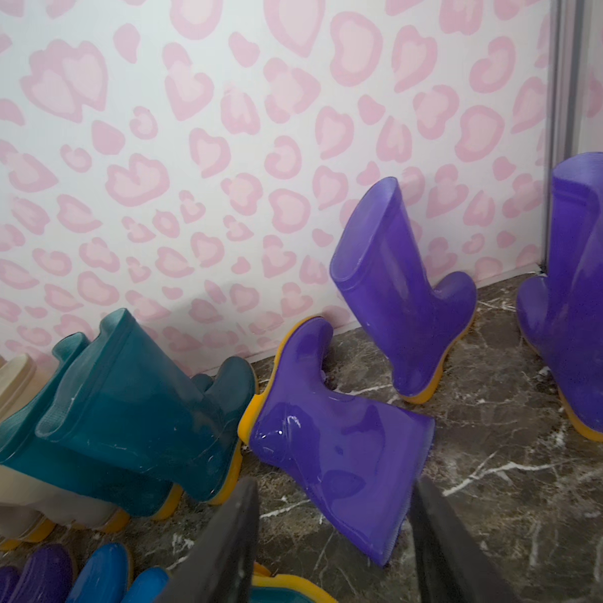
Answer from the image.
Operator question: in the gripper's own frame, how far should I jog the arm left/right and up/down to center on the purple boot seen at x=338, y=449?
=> Right by 8 mm, down by 285 mm
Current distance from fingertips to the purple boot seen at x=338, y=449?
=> Around 390 mm
